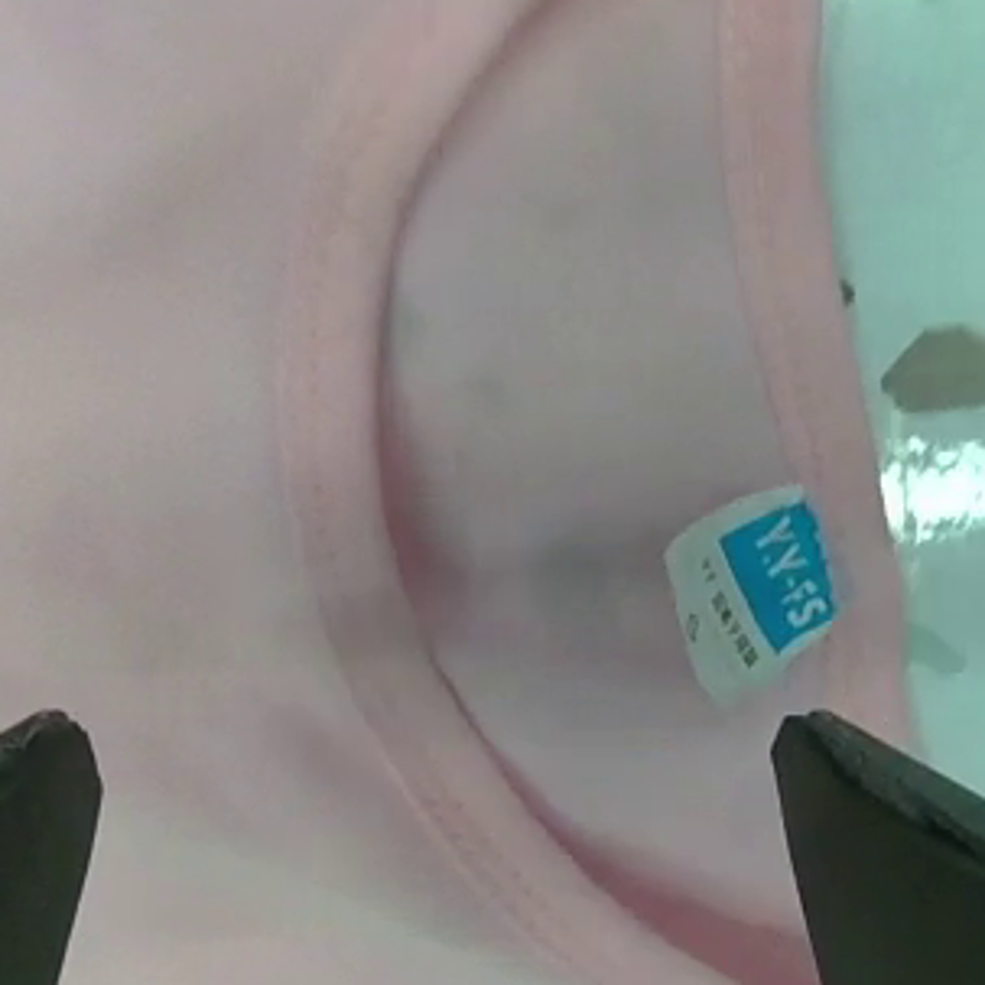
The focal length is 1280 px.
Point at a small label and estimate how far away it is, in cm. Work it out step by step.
Pixel: (752, 583)
Endpoints: (732, 504), (775, 678)
Size in the image = √((775 - 732)² + (678 - 504)²) = 179 px
Actual size ≈ 2.7 cm
Depth = focal length · actual size / size in the image = 1280 · 2.7 / 179 = 19.3 cm
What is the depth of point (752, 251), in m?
0.172
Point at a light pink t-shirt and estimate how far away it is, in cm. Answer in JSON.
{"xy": [190, 268], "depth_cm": 18.0}
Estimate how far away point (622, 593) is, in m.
0.189
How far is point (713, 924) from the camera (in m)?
0.206
